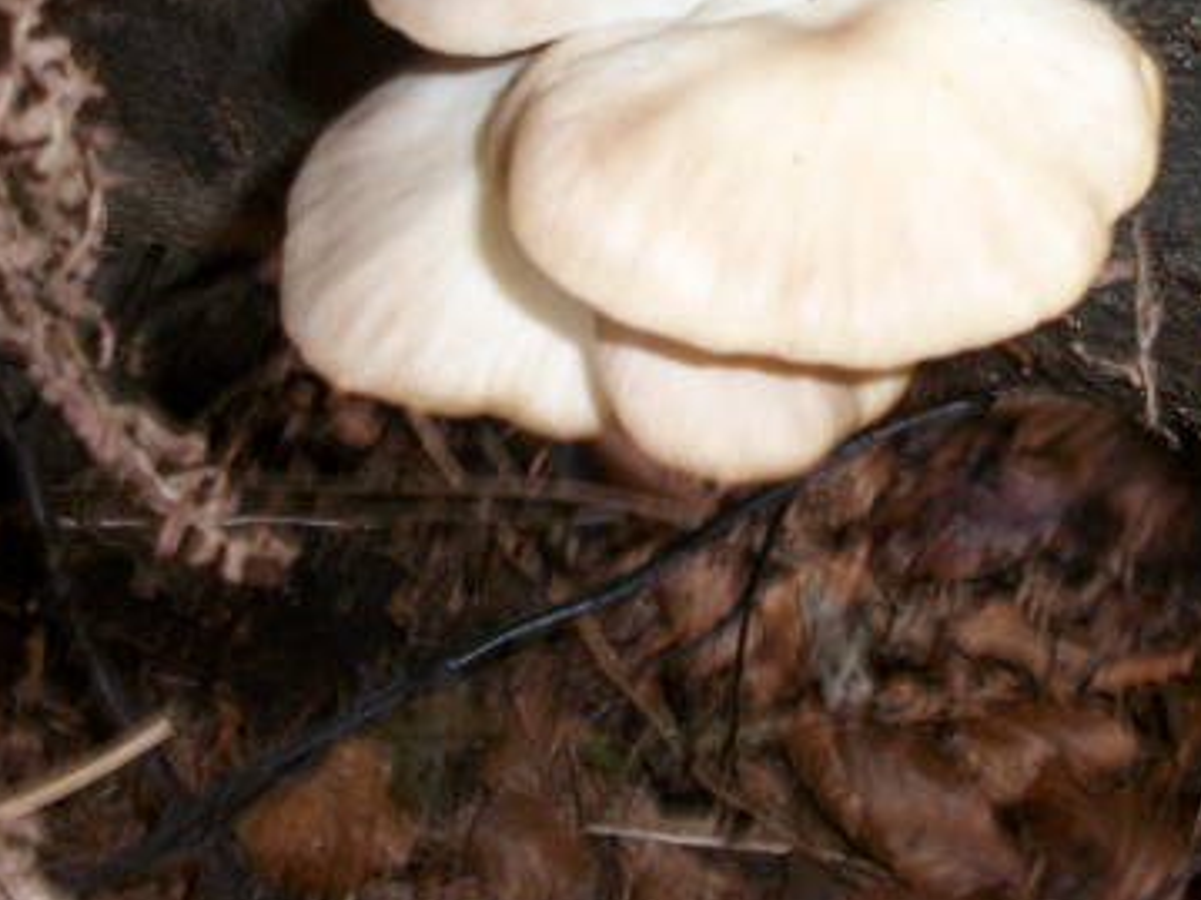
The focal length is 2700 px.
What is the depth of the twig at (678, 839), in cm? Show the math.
Edge pixels: (588, 827), (792, 850)
Real span ≈ 4.9 cm
Span in the image = √((792 − 588)² + (850 − 827)²) = 205 px
Distance from the camera = focal length × real span / span in the image = 2700 × 4.9 / 205 = 64.5 cm
